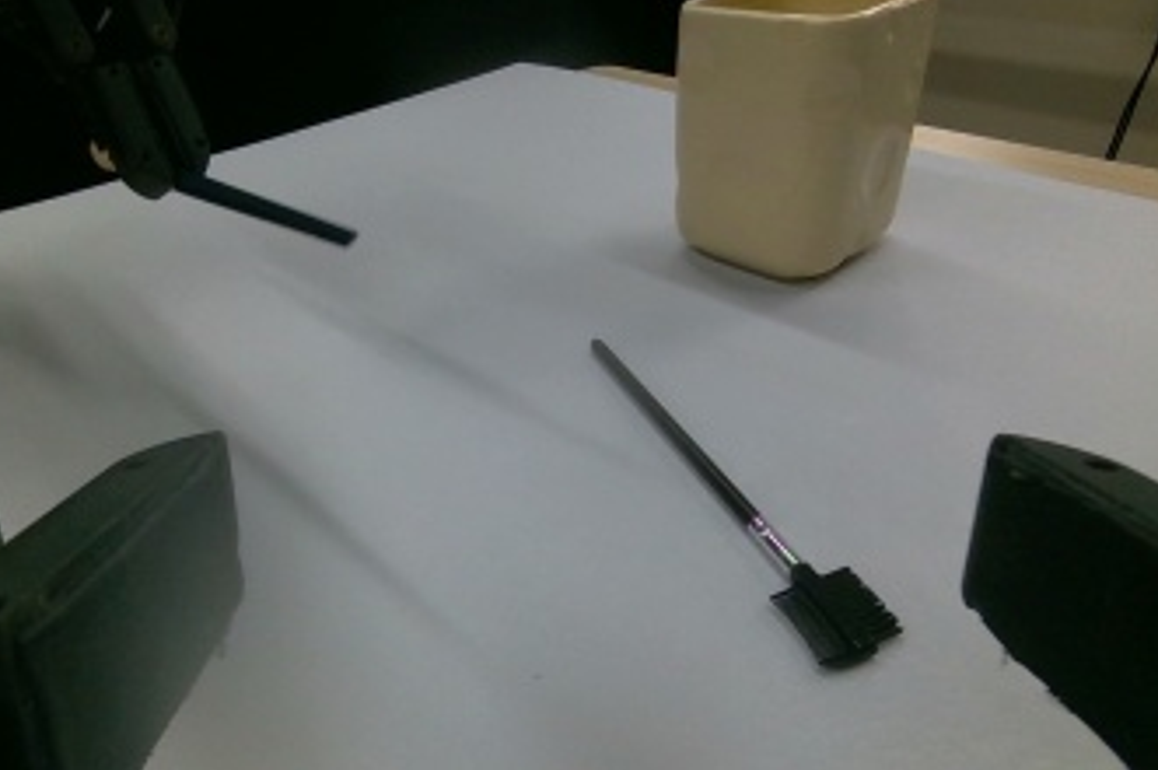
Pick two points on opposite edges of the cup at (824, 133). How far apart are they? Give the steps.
Actual size ~ 9.7 cm
Opposite edges: (681, 131), (912, 135)
Size in pixels = sqrt((912 - 681)**2 + (135 - 131)**2) = 231 px
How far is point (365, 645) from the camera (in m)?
0.208
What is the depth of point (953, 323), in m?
0.303
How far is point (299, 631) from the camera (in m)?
0.213
